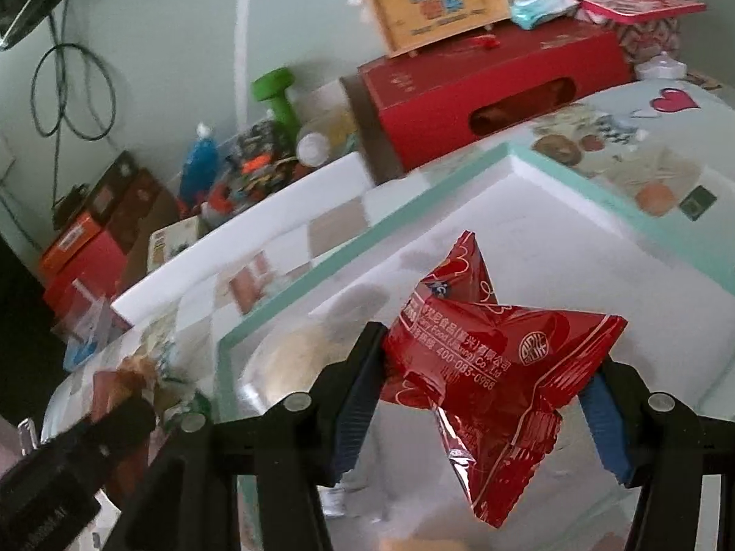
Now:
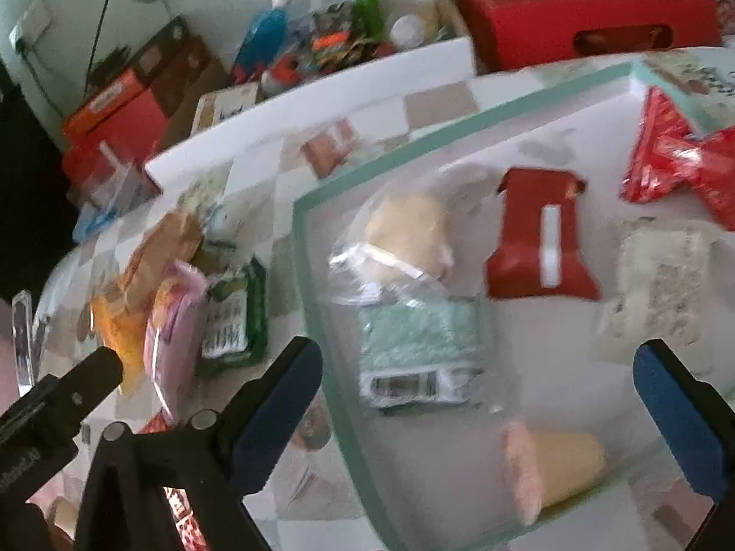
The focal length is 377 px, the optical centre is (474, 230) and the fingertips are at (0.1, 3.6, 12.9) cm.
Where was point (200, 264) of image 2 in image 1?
[159, 399]
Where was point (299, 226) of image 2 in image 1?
[225, 363]
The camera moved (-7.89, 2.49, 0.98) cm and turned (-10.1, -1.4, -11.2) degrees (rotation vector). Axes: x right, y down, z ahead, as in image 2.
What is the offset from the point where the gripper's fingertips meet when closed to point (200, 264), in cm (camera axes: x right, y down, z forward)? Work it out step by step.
Match in image 1: (159, 399)
Lens distortion: too large to triangulate
Estimated depth ~ 23.2 cm
Right of the camera ~ -21.0 cm
Down from the camera ~ 2.6 cm
From the fingertips = (right, down, depth) - fingertips = (-21.0, 2.6, 23.2) - (0.1, 3.6, 12.9) = (-21.1, -1.0, 10.3) cm
Between the fingers? no
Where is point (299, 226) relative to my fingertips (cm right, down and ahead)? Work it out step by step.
Match in image 1: (225, 363)
Lens distortion: too large to triangulate
Estimated depth ~ 23.3 cm
Right of the camera ~ -11.7 cm
Down from the camera ~ -0.3 cm
From the fingertips = (right, down, depth) - fingertips = (-11.7, -0.3, 23.3) - (0.1, 3.6, 12.9) = (-11.8, -3.9, 10.4) cm
Between the fingers? no
